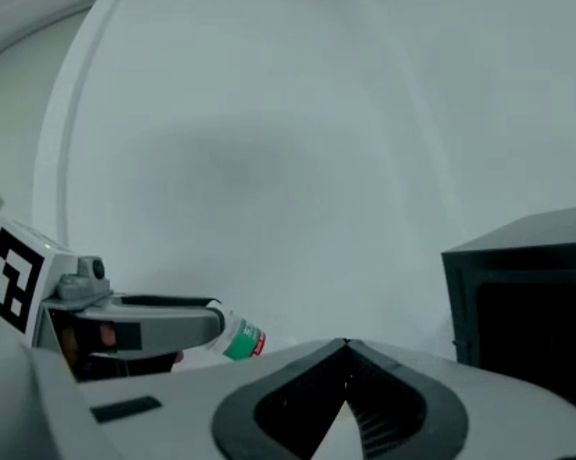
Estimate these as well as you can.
distance from camera to the surface at <181, 298>? Use a full sentence.
From the lens, the surface at <181, 298> is about 20.4 centimeters away.
For the log: distance between the surface at <219, 263> and the surface at <494, 266>? Use a full sentence.
The real-world distance between the surface at <219, 263> and the surface at <494, 266> is approximately 48.4 centimeters.
Find the distance between the surface at <245, 188> and the camera. Use a full sentence.
The surface at <245, 188> sits 51.1 centimeters from the camera.
Compare the surface at <518, 159> with the surface at <494, 266>: which one is closer to the camera? Use a full sentence.
When the surface at <518, 159> and the surface at <494, 266> are compared by distance to the camera, the closer is the surface at <494, 266>.
farther from camera: the surface at <209, 89> than the surface at <516, 116>? Answer yes or no.
yes
Tell me how far into the scene the surface at <219, 263> sits, measured from the camera. Use a full sentence.
The surface at <219, 263> lies at roughly 47.5 centimeters from the camera.
